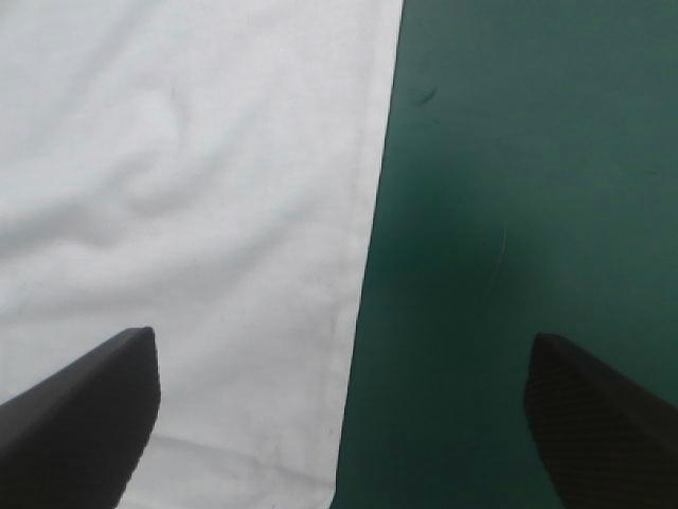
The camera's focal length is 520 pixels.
Counting only the direction the gripper points, the cloth at (x=192, y=143) is ahead of the jaw tips by 12 centimeters.
Compared with the jaws, the cloth at (x=192, y=143) is off to the left.
In the end effector frame, the vertical misalignment between the approach axis and the cloth at (x=192, y=143) is 3 centimeters up.
